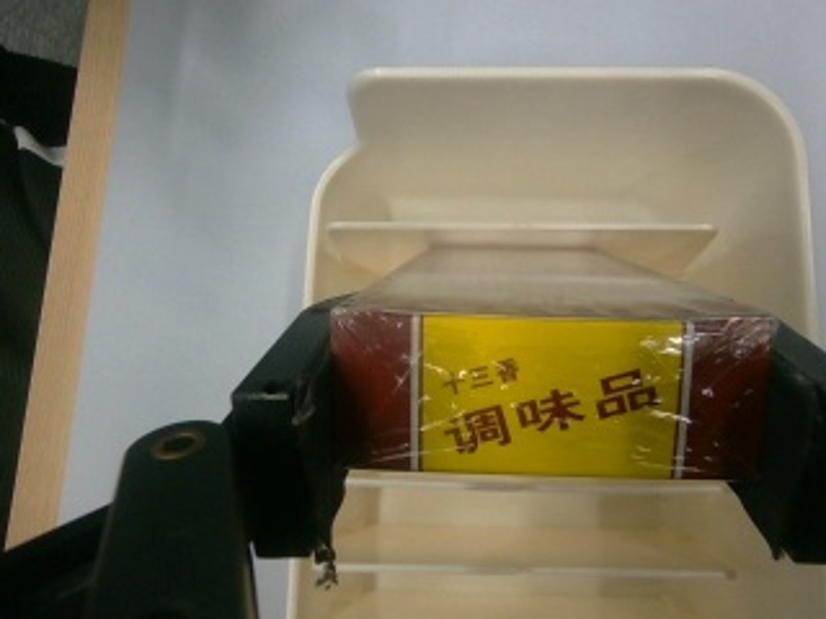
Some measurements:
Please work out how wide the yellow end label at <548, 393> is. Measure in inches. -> 0.7 inches
